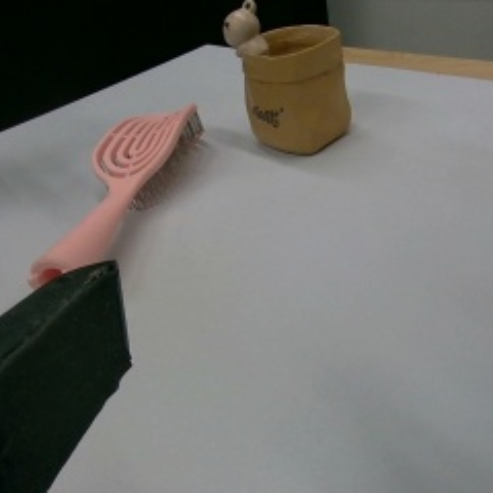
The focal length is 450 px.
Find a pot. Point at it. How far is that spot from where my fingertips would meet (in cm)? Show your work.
Where the fingertips would meet: at (336, 272), depth ~ 11.2 cm
Pot: at (296, 87), depth ~ 31.1 cm
Forward = object depth - fingertip depth = 31.1 - 11.2 = 19.9 cm
Right of the fingertips ~ -1.2 cm
Down from the fingertips ~ -11.7 cm
Total distance = sqrt(forward**2 + right**2 + down**2) = sqrt(19.9**2 + (-1.2)**2 + (-11.7)**2) = 23.1 cm
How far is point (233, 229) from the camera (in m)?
0.289
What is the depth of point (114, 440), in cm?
18.6
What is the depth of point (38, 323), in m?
0.068
